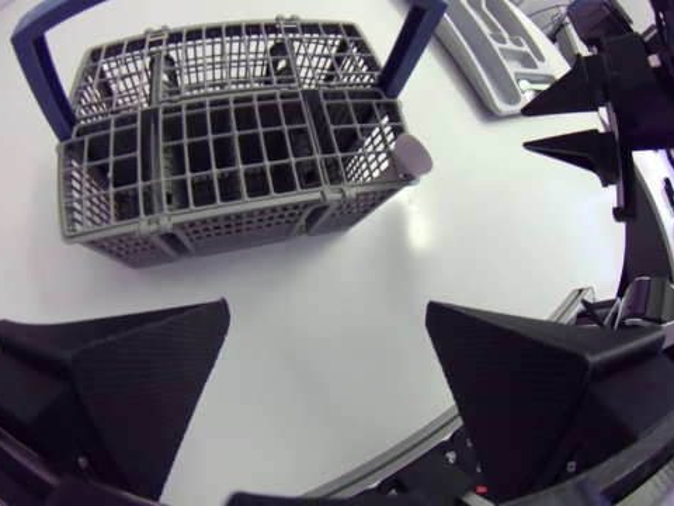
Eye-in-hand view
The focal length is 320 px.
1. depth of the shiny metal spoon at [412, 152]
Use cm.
Close to 16.9 cm.
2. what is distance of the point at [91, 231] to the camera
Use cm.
It's 12.9 cm away.
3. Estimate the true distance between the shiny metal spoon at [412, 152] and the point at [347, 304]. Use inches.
I'd say 6.3 in.
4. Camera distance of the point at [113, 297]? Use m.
It's 0.228 m away.
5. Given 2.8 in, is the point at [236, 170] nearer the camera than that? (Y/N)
N
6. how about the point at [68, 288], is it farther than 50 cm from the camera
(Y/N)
N
